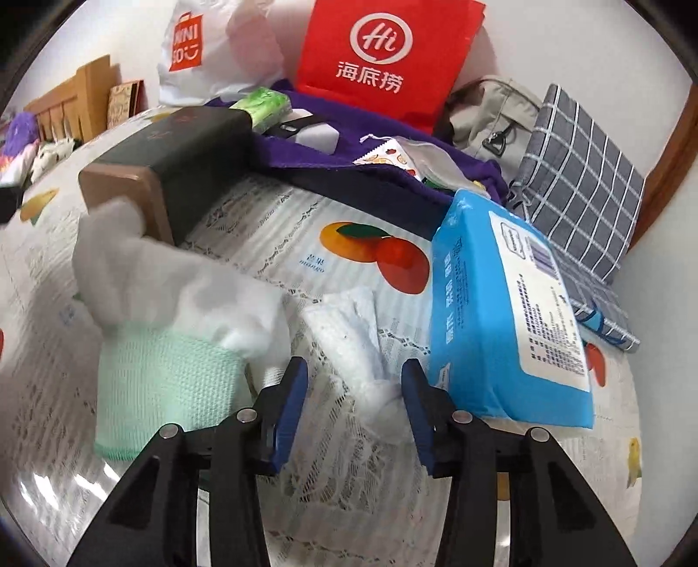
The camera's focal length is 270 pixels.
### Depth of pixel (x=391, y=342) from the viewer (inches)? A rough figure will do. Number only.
6

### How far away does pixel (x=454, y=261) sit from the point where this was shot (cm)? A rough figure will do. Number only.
15

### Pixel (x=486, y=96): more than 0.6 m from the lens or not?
no

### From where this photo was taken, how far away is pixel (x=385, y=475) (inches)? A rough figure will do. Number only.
4

